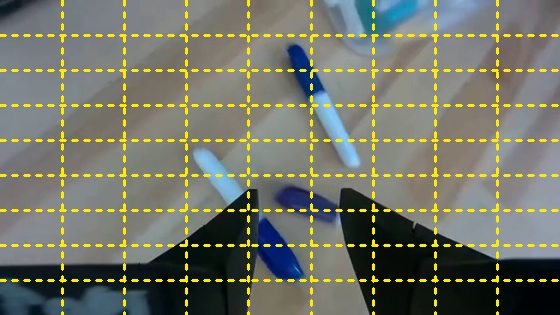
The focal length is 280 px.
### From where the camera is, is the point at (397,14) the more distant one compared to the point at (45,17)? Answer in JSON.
{"result": true}

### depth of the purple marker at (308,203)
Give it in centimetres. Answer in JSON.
{"result_cm": 16.1}

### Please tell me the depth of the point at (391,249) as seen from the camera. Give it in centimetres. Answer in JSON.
{"result_cm": 6.9}

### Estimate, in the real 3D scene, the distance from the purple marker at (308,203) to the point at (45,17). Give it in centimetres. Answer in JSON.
{"result_cm": 18.4}

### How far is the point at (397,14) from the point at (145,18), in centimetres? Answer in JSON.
{"result_cm": 17.6}

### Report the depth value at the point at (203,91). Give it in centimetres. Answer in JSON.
{"result_cm": 17.3}

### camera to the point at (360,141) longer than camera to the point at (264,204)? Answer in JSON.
{"result": true}

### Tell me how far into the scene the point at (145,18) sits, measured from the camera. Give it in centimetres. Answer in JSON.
{"result_cm": 17.6}

